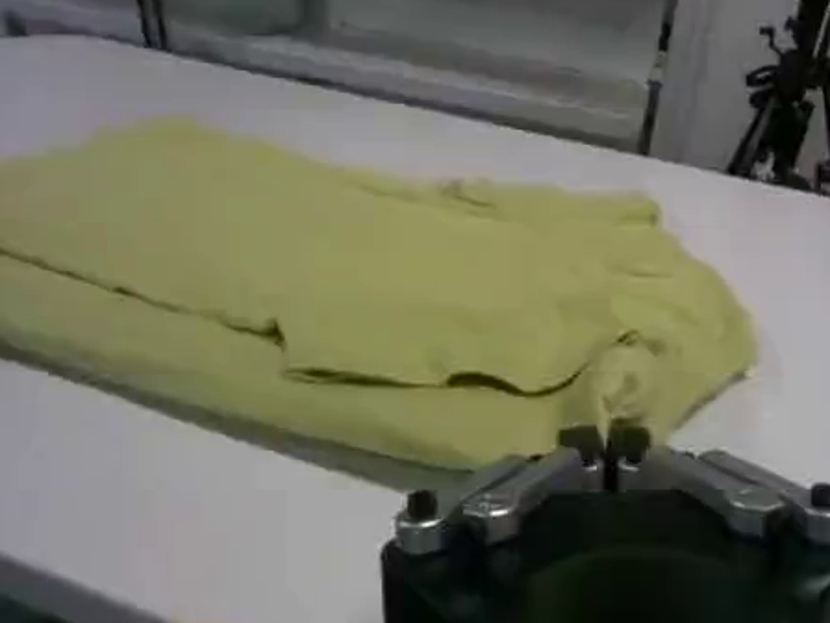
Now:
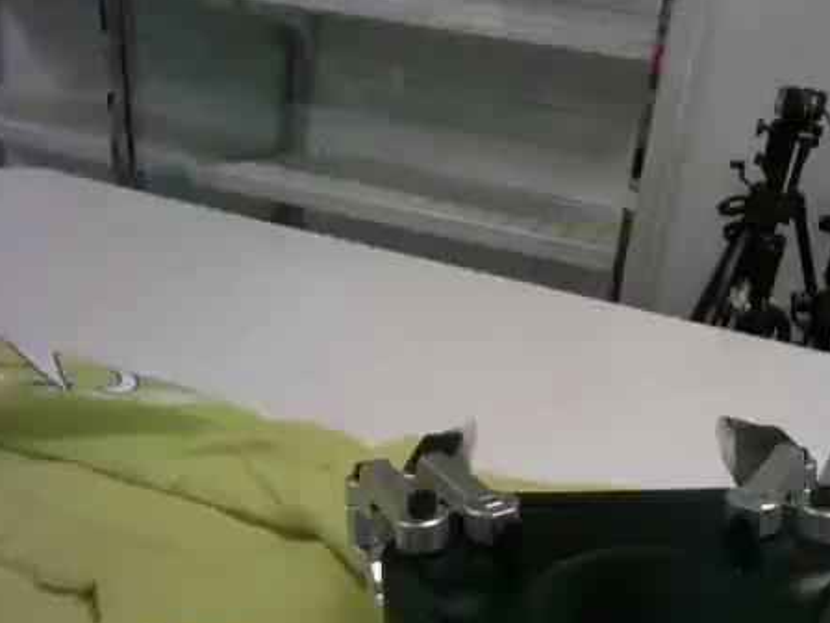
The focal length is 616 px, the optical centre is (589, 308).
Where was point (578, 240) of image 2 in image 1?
[605, 109]
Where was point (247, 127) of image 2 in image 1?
[267, 1]
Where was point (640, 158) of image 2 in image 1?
[667, 29]
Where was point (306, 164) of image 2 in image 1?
[330, 38]
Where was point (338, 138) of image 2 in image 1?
[358, 12]
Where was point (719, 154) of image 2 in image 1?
[747, 25]
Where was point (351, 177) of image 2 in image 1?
[376, 51]
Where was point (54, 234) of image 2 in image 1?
[122, 94]
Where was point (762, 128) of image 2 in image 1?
out of view
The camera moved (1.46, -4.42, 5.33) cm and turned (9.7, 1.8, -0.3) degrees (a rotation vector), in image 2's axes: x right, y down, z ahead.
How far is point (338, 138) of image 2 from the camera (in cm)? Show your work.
Match in image 1: (358, 12)
Lens distortion: small
Without the rotation = (358, 12) rotated by (-9.7, -1.8, 0.3) degrees = (352, 128)
Disparity in x = 352 - 338 = 14 px
Pixels from centre = 352 - 589 = -237 px
Depth = (focal length * move right - pixels from centre * move ahead) / disparity = (616 * 1.46 - (-237) * 5.33) / 14 = (899.36 - (-1263.21)) / 14 = 2162.57 / 14 = 154.5 cm
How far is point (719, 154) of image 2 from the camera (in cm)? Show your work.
Match in image 1: (747, 25)
Lens distortion: small
Without the rotation = (747, 25) rotated by (-9.7, -1.8, 0.3) degrees = (719, 145)
Disparity in y = 145 - 154 = -9 px, too small to triangulate
Depth by eye: about 150.4 cm
